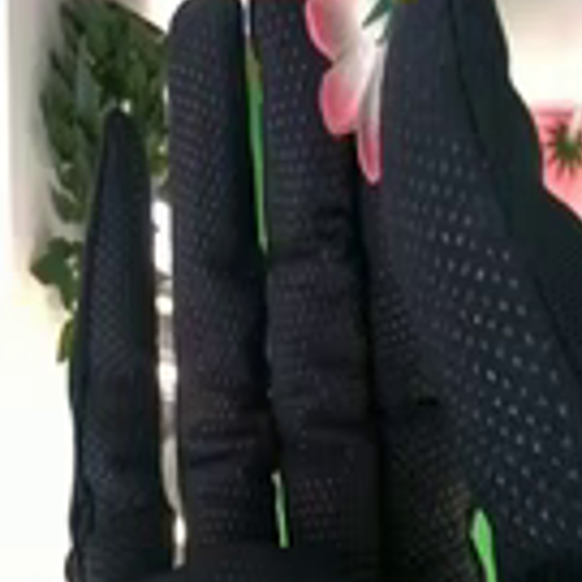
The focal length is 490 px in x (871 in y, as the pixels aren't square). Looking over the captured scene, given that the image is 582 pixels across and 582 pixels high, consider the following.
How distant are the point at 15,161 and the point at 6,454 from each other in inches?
37.75

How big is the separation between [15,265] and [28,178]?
0.277 m

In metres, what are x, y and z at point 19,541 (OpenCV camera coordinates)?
(-1.612, 0.835, 2.785)

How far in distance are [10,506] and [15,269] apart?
0.803 meters

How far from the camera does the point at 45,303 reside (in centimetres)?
272.4

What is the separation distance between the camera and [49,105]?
266.4cm

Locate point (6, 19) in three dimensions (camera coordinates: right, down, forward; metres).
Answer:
(-1.450, -0.777, 2.465)

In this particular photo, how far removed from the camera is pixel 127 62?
2656mm

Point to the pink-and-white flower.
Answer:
(342, 79)

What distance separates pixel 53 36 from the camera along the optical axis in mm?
2659

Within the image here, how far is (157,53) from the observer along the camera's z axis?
8.667ft

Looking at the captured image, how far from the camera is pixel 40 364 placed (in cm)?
274.1

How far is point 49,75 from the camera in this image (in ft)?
8.704

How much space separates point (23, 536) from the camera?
278.5 cm

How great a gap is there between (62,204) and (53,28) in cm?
53.9
